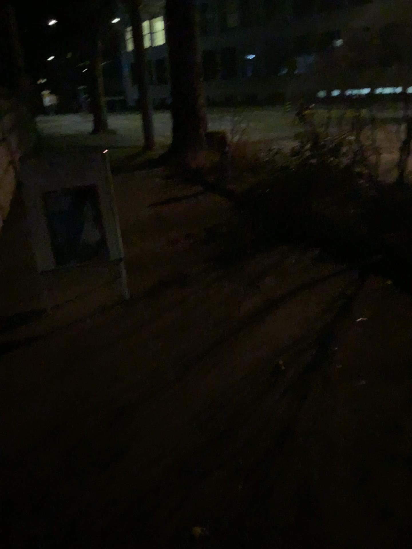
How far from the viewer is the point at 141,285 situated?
3967 millimetres

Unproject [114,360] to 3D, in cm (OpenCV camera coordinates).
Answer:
(-56, 56, 279)

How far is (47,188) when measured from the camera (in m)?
3.42

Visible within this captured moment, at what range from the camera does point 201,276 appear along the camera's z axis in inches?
160

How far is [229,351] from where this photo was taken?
2.78 metres

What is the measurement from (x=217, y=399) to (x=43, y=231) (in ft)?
6.32

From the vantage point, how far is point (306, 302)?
3.37 metres

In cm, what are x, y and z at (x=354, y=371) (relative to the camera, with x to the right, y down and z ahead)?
(81, 56, 247)

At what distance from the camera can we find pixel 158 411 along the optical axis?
89.5 inches

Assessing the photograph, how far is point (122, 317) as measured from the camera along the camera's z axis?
3.38 m

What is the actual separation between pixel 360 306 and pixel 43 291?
2.62m

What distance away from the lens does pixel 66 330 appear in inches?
128

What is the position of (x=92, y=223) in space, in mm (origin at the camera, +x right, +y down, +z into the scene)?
(-877, -354, 3531)

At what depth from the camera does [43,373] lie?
2.71 meters

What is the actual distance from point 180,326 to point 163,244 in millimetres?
1970
